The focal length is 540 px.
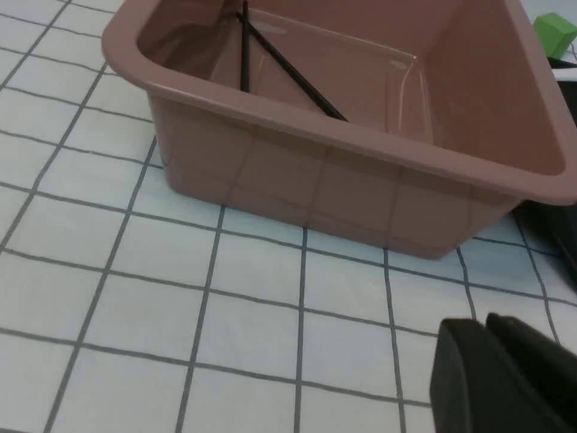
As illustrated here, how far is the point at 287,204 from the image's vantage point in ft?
0.937

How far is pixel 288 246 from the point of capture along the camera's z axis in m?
0.293

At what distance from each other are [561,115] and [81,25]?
32.1 cm

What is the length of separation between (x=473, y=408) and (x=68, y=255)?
21.3 centimetres

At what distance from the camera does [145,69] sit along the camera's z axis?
21.9 centimetres

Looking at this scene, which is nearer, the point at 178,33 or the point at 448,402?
the point at 448,402

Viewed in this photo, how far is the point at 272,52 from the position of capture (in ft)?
1.410

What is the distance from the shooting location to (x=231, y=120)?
23.6 centimetres

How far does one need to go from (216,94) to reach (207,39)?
17.8cm

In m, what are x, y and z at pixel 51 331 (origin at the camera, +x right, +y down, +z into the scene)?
(-0.099, 0.048, 0.225)

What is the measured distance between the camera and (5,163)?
0.283m

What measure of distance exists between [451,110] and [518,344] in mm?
316

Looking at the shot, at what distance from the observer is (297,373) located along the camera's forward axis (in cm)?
24.1

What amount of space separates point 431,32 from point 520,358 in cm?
42.0

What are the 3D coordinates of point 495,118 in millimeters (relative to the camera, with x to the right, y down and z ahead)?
(124, -58, 331)

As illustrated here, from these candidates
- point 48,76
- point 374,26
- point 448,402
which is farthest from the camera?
point 374,26

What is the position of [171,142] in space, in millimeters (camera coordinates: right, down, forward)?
(-56, -35, 258)

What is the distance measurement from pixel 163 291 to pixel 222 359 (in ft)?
0.143

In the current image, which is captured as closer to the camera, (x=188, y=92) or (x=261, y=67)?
(x=188, y=92)

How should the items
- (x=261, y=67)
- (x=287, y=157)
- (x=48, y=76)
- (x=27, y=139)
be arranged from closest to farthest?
1. (x=287, y=157)
2. (x=27, y=139)
3. (x=48, y=76)
4. (x=261, y=67)

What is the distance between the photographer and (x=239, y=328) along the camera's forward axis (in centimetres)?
24.9

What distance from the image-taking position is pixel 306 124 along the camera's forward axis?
22.2 cm

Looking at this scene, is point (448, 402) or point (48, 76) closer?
point (448, 402)
